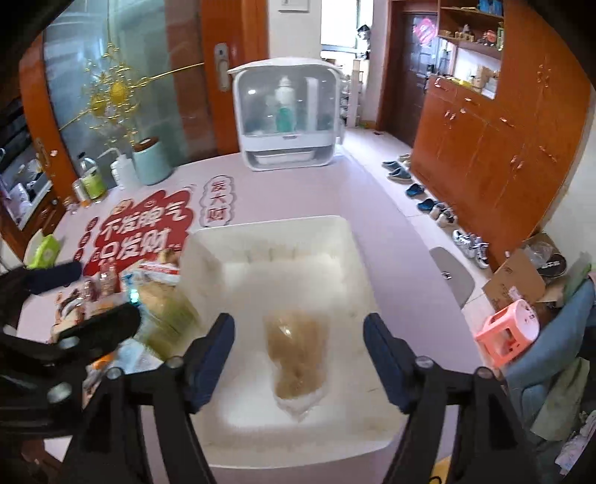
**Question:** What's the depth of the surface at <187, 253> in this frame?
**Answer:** About 11.7in

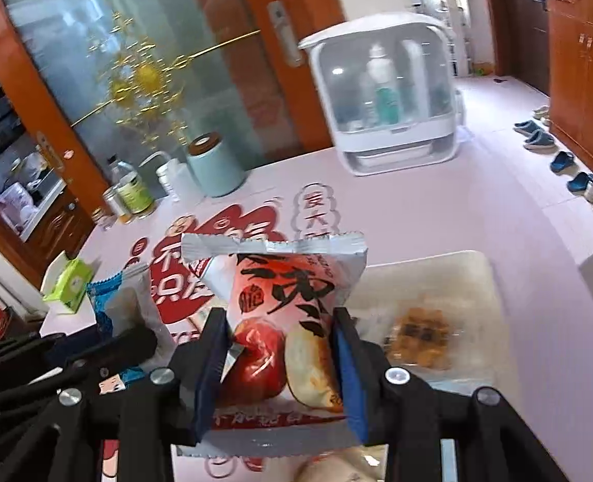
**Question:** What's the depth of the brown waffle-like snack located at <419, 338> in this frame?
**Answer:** About 12.7in

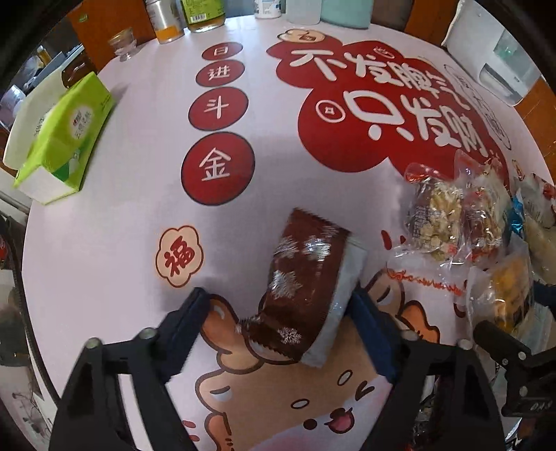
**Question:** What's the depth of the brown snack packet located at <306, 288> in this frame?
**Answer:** About 4.0in

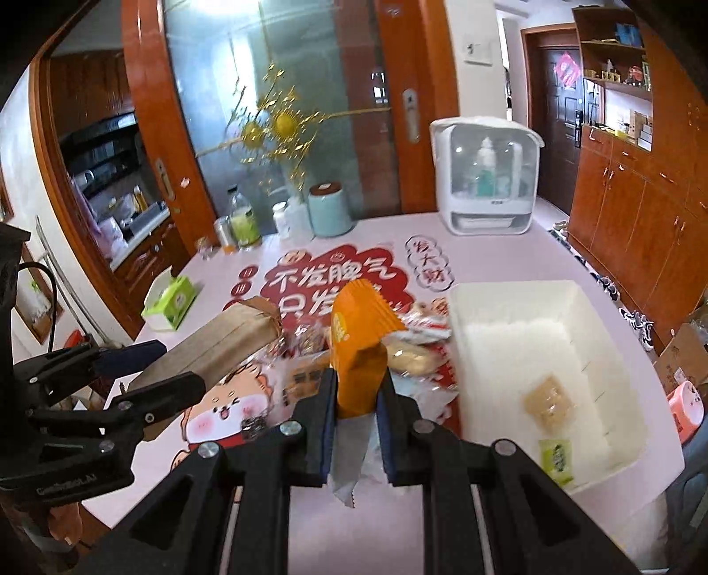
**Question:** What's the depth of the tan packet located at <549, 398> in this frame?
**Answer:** About 10.8in

